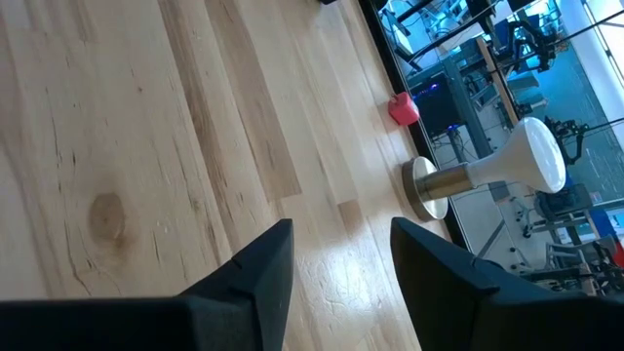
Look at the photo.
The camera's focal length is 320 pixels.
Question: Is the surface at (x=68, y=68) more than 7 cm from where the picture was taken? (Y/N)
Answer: Y

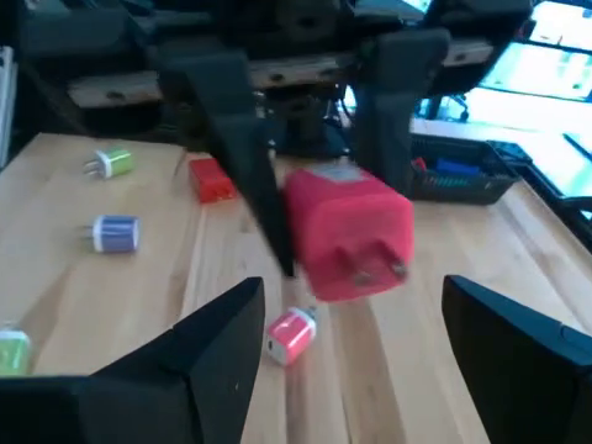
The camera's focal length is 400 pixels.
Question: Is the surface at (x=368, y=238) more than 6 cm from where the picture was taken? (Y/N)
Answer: Y

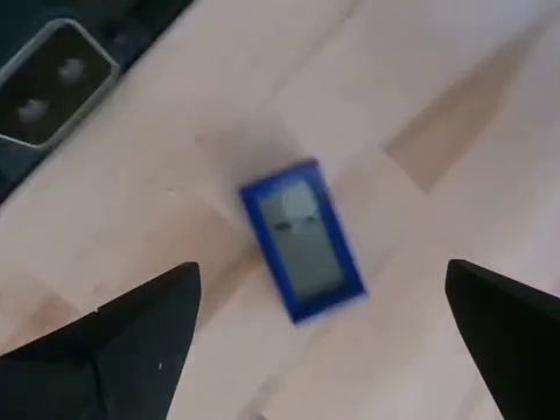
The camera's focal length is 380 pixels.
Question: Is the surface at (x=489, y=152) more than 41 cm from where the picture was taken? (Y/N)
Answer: N

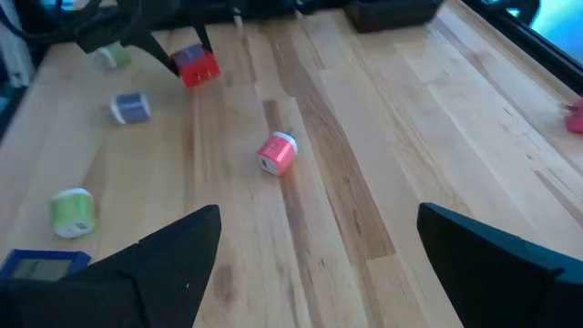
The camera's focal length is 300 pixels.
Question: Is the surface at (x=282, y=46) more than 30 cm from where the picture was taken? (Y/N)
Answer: Y

